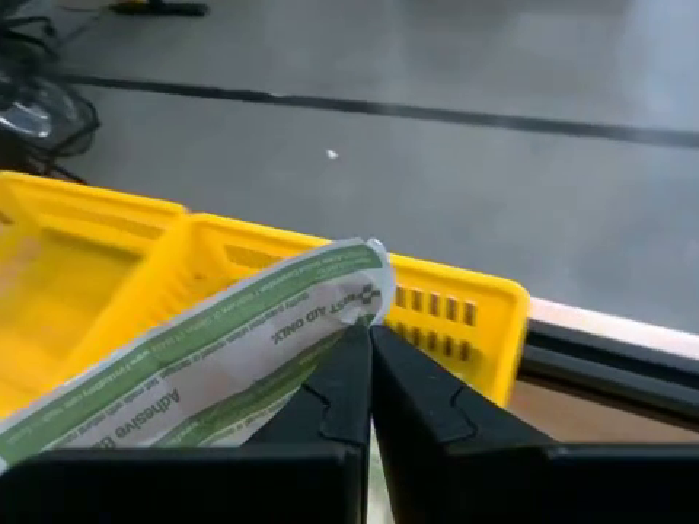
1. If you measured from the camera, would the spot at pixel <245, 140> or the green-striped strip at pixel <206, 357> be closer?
green-striped strip at pixel <206, 357>
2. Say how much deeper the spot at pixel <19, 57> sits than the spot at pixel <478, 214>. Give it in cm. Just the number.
105
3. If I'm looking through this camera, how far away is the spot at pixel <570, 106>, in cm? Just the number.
161
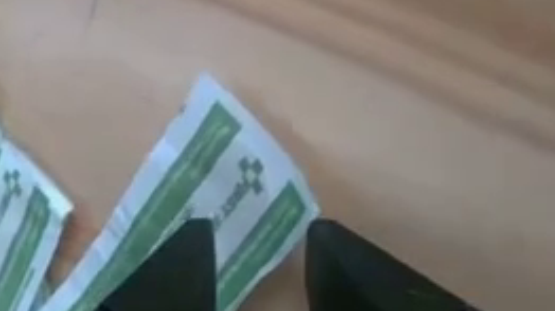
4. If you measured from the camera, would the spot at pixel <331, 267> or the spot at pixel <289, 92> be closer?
spot at pixel <331, 267>
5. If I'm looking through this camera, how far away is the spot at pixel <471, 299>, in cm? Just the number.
10
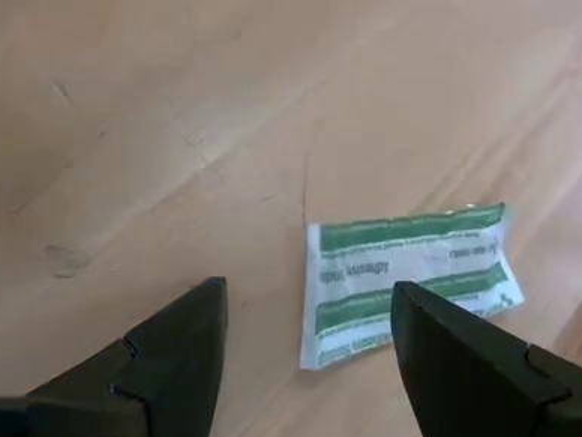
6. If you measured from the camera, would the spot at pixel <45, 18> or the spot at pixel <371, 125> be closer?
spot at pixel <45, 18>
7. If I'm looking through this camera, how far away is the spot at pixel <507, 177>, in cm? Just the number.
15
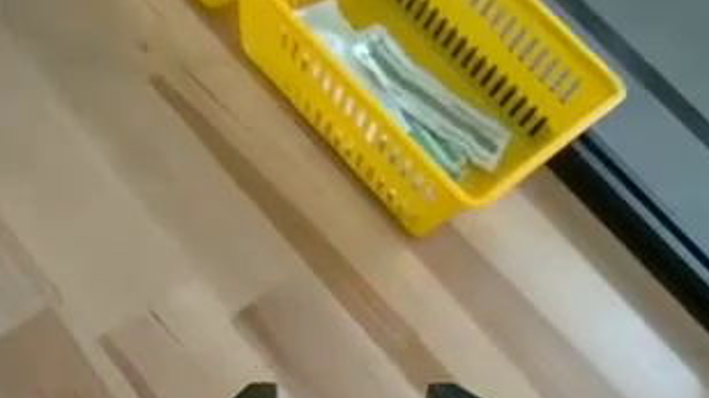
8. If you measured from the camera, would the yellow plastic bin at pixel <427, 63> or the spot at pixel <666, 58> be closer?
yellow plastic bin at pixel <427, 63>
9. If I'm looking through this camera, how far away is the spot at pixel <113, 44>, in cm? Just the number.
34
